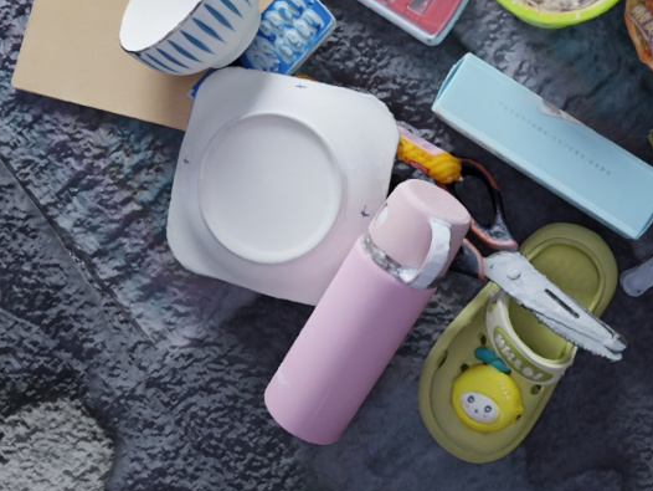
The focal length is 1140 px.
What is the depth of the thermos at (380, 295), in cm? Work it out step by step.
Edge pixels: (443, 188), (294, 436)
True size across the line of sight ≈ 20.2 cm
Size in pixels = √((443 − 294)² + (436 − 188)²) = 289 px
Depth = focal length × true size ÷ size in pixels = 1140 × 20.2 ÷ 289 = 79.7 cm
